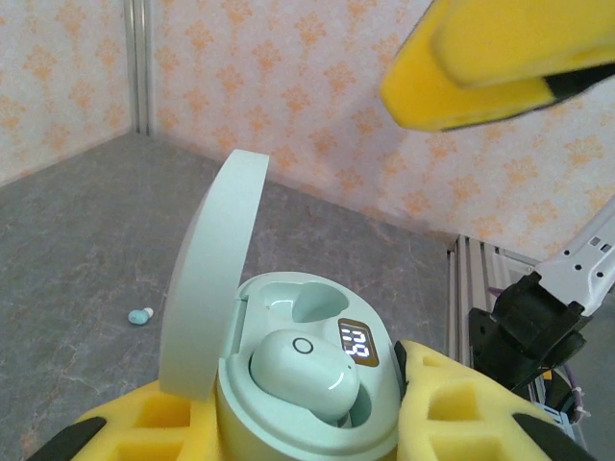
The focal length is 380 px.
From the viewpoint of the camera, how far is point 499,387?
69 millimetres

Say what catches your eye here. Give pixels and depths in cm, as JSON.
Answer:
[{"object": "blue earbud", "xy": [140, 313], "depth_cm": 43.7}, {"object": "open mint-green charging case", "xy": [279, 420], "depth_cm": 6.3}]

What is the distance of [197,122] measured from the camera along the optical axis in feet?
2.687

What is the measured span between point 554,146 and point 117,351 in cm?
71.1

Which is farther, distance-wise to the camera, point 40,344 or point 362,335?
point 40,344

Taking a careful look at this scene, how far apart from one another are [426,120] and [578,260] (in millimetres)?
356

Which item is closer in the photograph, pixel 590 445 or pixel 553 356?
pixel 553 356

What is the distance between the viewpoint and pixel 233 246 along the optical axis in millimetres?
61

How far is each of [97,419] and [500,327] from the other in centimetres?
49.7

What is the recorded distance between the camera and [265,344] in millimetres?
72

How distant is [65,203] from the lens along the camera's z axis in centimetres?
58.4

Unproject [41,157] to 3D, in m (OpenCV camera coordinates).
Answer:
(-0.454, -0.128, 0.651)

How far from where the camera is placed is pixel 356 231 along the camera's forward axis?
688 millimetres

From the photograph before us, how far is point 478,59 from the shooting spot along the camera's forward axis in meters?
0.088

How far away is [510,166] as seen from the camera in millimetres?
661

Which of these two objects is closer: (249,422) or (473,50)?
(249,422)

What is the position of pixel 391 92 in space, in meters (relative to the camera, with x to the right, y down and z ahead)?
(0.028, -0.044, 0.119)

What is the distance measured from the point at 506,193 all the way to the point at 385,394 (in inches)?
28.22
